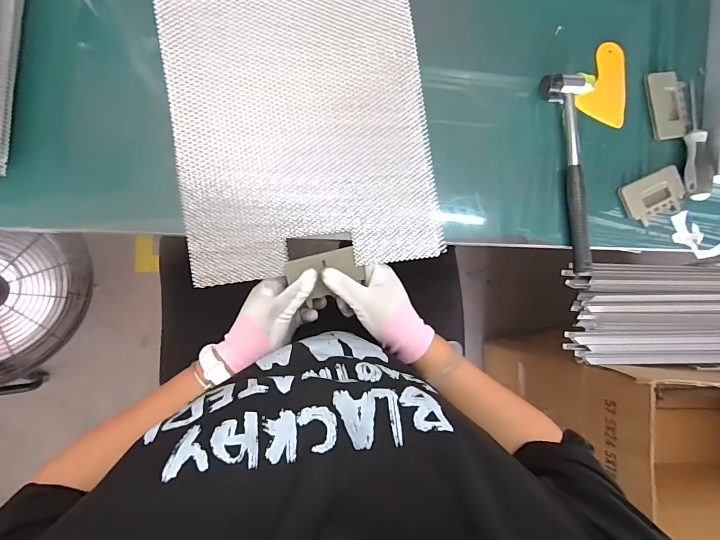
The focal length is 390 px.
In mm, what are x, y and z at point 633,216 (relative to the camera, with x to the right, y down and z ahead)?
(345, -67, 494)

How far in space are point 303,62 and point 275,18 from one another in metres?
0.06

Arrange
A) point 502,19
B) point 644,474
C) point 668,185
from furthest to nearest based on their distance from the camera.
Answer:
1. point 502,19
2. point 644,474
3. point 668,185

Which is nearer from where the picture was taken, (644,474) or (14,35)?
(14,35)

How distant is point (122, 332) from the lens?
43.16 inches

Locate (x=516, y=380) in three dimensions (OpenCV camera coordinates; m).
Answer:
(0.405, 0.285, 1.013)

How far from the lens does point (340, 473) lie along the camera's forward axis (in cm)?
26.5

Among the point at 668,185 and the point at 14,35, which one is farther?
the point at 668,185

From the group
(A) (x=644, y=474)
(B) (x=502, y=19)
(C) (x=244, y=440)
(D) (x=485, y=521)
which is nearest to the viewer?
(D) (x=485, y=521)

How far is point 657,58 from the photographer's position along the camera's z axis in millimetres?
596

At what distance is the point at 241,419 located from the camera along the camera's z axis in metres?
0.28

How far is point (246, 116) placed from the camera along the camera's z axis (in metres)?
0.43

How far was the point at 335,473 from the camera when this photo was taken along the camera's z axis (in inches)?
10.42

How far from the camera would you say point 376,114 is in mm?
441

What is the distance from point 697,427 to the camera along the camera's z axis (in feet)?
2.81

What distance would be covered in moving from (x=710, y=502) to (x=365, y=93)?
42.65 inches

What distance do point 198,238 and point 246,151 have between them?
10.8 cm

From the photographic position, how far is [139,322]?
1101 mm

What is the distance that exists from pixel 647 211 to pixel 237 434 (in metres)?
0.54

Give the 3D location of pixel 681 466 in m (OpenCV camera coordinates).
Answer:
(0.719, 0.441, 0.876)

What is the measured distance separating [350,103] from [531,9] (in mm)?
582

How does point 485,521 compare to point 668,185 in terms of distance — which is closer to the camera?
point 485,521

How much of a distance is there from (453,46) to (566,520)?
3.065 feet
